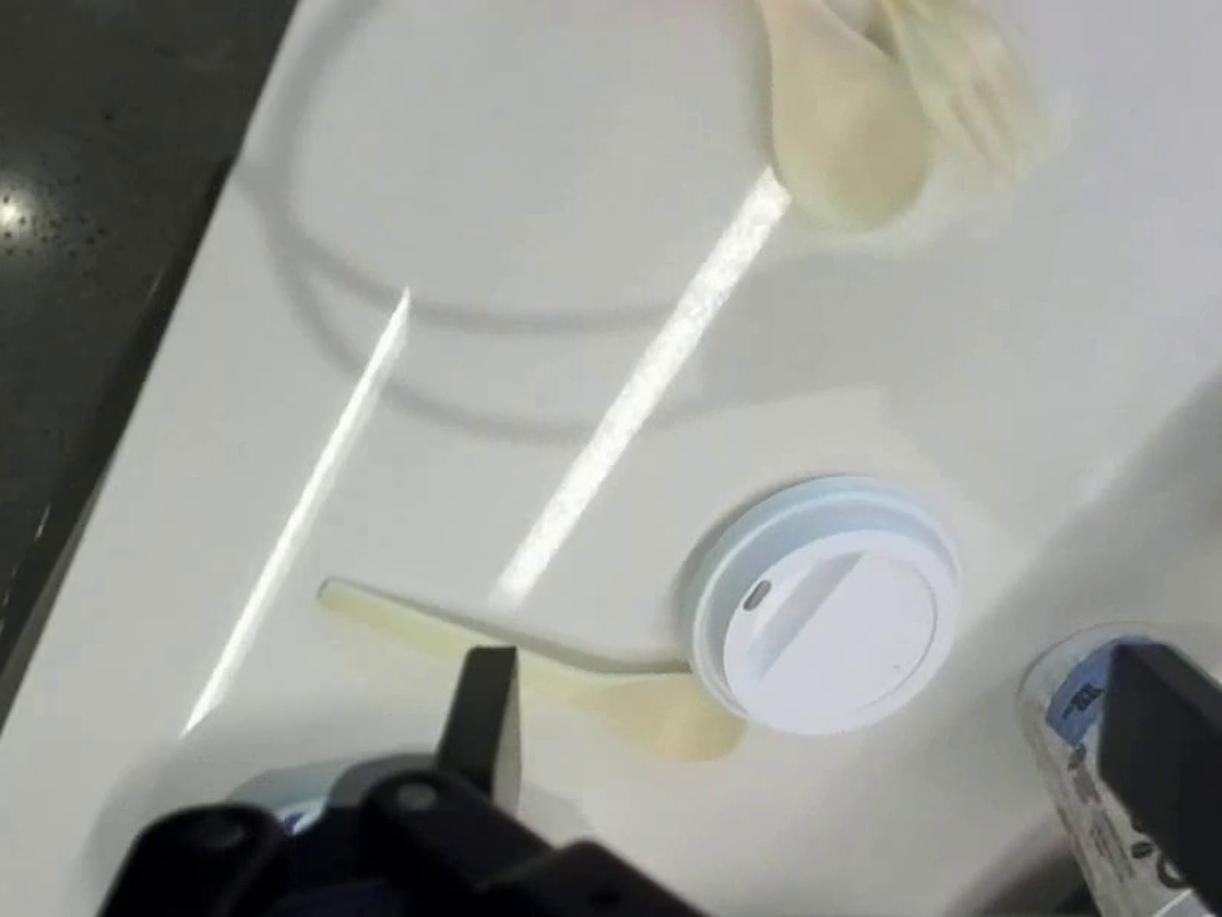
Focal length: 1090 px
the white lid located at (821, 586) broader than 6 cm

yes

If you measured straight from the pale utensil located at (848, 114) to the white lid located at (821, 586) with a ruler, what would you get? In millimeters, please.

146 mm

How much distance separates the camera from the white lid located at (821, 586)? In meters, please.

0.349 m

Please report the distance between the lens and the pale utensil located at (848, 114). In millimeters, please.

264 mm

